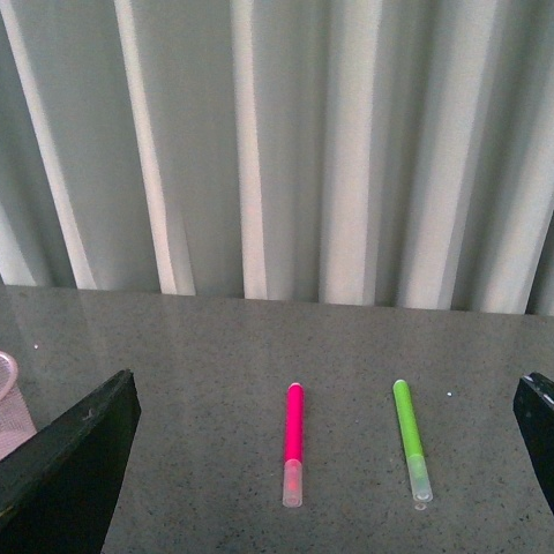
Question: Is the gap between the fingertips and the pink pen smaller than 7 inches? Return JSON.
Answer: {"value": false}

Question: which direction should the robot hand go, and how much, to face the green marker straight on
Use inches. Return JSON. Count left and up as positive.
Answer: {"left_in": -4, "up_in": -10}

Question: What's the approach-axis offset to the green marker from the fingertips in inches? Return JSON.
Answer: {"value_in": 9}

